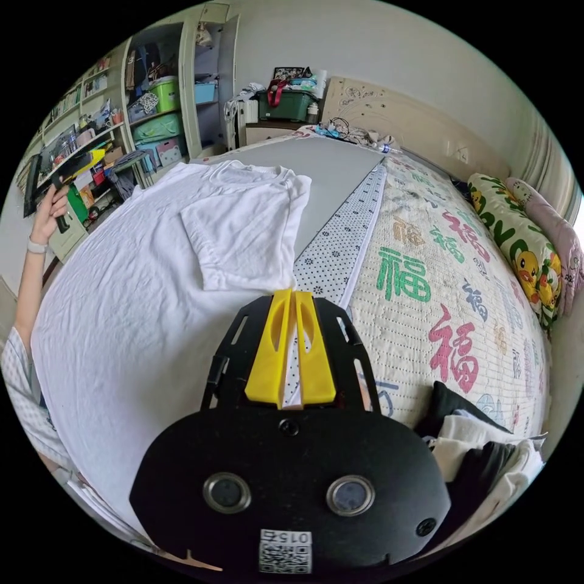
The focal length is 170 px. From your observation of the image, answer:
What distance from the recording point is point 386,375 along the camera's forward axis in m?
0.197

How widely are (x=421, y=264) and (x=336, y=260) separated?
215mm

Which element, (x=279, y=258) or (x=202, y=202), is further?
(x=202, y=202)

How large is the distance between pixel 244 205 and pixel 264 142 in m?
0.916

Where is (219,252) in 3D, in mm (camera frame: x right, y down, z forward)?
(-119, -73, 270)

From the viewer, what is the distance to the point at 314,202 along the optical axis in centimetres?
38.1

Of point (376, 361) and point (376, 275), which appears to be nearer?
point (376, 361)

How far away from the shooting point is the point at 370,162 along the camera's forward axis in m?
0.722

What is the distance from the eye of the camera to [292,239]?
277 millimetres

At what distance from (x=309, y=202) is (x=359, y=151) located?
1.026m

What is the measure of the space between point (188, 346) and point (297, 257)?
210 millimetres

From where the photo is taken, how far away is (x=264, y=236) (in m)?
0.290

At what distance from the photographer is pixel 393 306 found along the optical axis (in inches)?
10.05

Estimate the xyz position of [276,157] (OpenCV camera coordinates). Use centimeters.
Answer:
(-5.9, -58.5, 59.0)

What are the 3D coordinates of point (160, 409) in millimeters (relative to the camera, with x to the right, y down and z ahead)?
(-158, 138, 144)

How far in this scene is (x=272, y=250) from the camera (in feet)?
0.871

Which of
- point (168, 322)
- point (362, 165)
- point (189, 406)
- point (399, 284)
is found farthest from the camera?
point (362, 165)

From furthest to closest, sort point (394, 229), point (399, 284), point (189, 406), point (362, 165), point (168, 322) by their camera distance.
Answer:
point (362, 165), point (394, 229), point (399, 284), point (168, 322), point (189, 406)

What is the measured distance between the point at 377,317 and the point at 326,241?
0.166m

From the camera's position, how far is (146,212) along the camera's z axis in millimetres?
345

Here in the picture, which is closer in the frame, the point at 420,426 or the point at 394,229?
the point at 420,426

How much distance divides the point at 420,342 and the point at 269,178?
53.9 centimetres

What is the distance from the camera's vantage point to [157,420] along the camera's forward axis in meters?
0.136
